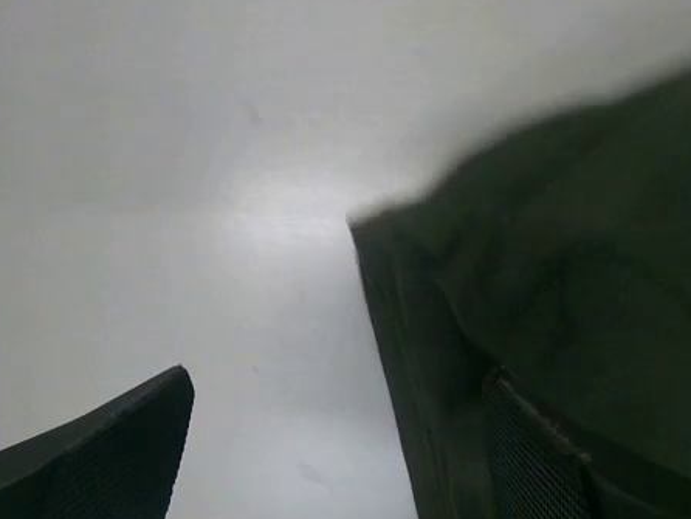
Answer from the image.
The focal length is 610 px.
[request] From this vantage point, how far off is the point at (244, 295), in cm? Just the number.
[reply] 28.3
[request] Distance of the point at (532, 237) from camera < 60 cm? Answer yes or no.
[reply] yes
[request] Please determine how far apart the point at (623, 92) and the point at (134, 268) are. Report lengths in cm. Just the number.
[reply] 22.8
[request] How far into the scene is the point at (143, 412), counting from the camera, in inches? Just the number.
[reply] 4.5
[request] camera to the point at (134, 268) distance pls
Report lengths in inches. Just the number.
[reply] 11.6
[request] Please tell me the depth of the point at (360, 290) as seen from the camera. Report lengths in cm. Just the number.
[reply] 27.2
